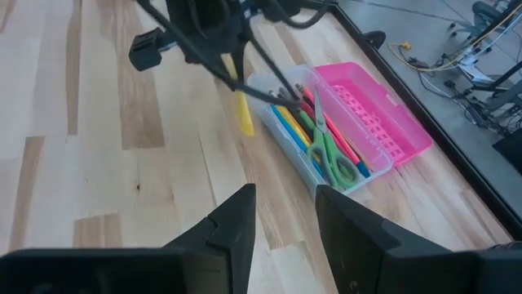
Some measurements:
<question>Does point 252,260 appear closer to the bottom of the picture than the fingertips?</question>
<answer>yes</answer>
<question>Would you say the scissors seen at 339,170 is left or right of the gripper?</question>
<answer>right</answer>
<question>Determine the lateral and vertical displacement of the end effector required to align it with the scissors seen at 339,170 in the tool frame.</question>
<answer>right: 9 cm, down: 9 cm</answer>
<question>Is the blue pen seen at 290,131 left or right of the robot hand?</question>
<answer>right</answer>
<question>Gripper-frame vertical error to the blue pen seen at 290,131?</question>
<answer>down: 5 cm</answer>
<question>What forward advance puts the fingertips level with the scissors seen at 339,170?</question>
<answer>23 cm</answer>
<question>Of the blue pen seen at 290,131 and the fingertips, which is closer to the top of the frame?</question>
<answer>the blue pen seen at 290,131</answer>
